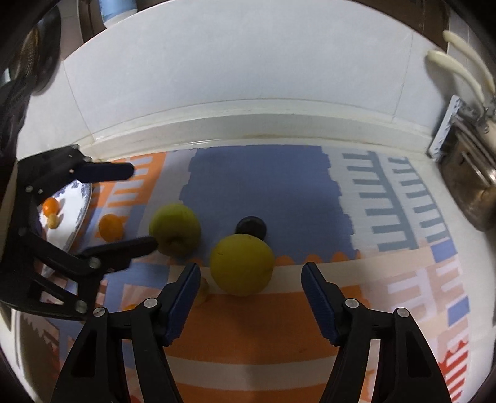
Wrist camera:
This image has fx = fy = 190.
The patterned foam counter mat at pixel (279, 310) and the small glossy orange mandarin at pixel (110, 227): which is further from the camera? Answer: the small glossy orange mandarin
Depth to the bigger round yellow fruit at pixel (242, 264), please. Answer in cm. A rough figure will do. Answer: approx. 12 cm
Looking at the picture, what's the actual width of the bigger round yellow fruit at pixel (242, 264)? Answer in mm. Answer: approx. 47 mm
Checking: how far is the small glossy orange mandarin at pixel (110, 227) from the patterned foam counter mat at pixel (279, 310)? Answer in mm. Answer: approx. 193 mm
